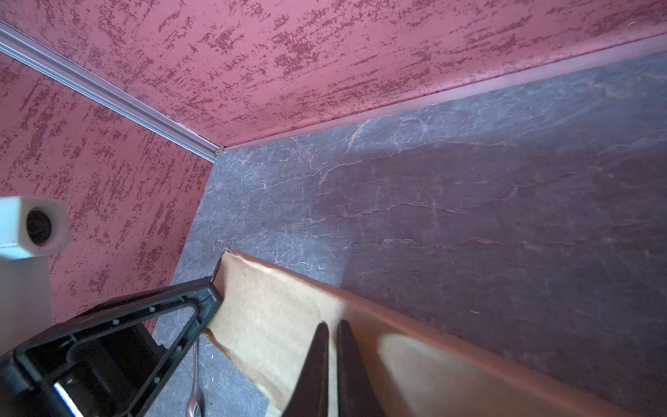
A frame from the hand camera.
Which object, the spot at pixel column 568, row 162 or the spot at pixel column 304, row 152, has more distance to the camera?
The spot at pixel column 304, row 152
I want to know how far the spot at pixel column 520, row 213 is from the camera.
Roughly 0.203 metres
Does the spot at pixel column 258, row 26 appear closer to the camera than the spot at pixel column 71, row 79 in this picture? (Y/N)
Y
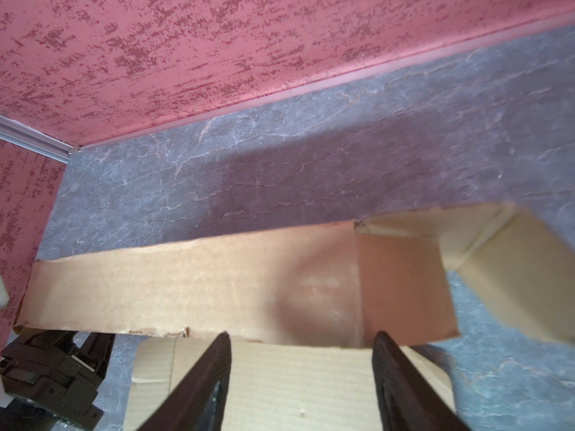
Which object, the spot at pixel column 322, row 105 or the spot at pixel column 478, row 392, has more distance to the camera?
The spot at pixel column 322, row 105
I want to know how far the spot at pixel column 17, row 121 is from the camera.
Roughly 0.548 metres
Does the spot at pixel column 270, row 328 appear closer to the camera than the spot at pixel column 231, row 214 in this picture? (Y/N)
Y
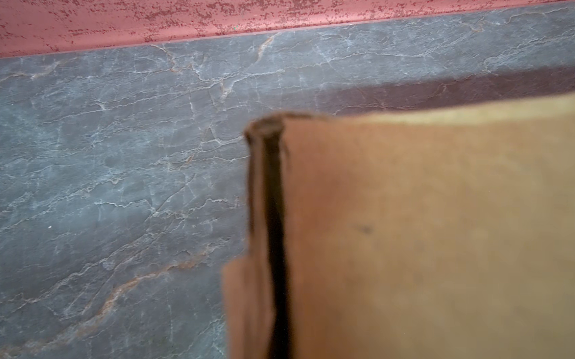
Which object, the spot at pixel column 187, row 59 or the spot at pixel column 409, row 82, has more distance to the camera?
The spot at pixel column 187, row 59
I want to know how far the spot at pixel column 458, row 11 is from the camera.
Roughly 0.291 metres
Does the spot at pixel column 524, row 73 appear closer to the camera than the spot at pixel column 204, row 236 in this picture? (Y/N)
N
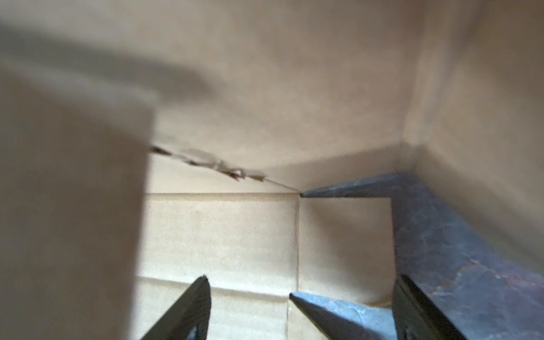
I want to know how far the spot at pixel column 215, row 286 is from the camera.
Roughly 0.157 metres
